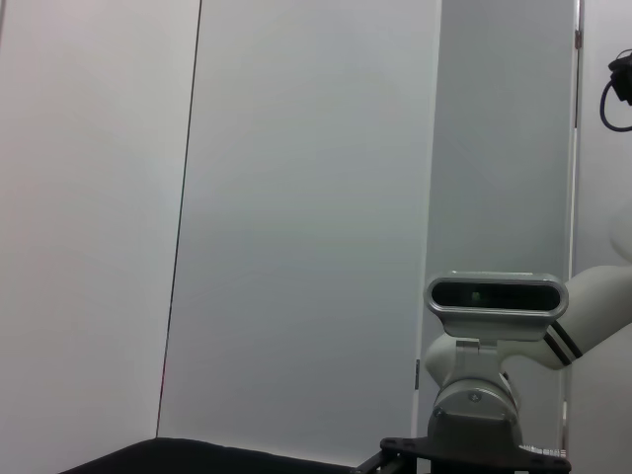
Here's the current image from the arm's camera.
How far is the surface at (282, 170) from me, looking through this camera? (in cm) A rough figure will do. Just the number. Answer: 93
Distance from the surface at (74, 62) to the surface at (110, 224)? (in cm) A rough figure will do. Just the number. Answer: 21
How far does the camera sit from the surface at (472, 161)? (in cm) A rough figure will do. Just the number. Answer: 139
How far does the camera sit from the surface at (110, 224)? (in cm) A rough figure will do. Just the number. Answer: 80
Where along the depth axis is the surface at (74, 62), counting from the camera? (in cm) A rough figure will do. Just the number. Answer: 72
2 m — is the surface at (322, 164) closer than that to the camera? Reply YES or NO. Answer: YES
